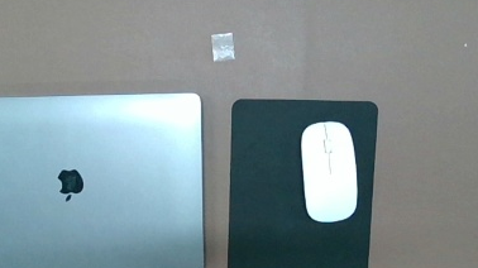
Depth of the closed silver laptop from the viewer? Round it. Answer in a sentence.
In this image, the depth of the closed silver laptop is roughly 57 cm.
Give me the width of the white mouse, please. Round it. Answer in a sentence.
The white mouse has a width of 6 cm.
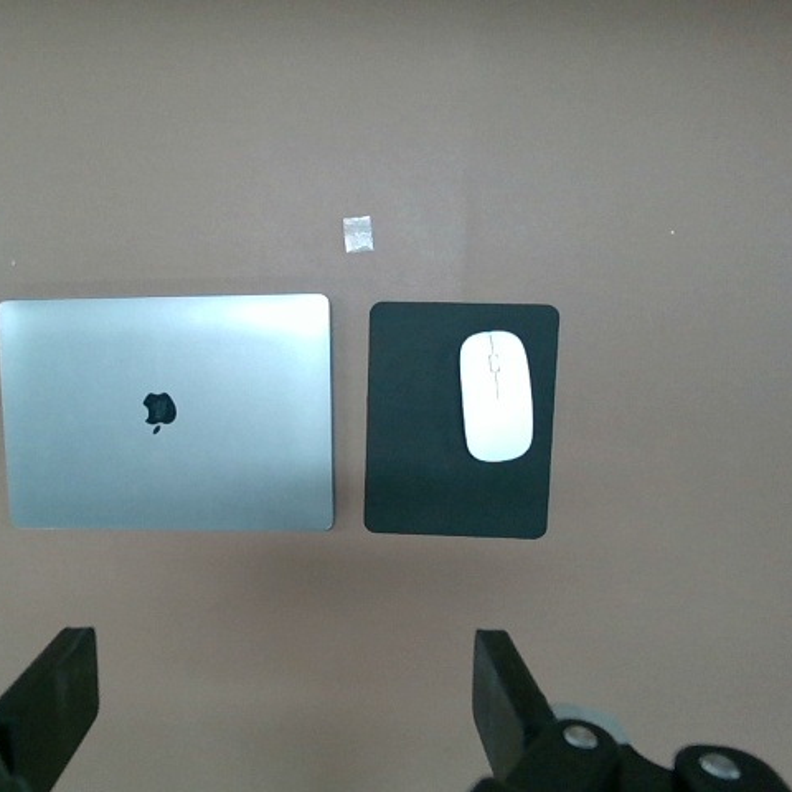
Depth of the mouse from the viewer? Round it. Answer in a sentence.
In this image, the depth of the mouse is roughly 54 cm.
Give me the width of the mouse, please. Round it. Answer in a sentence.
The mouse has a width of 6 cm.
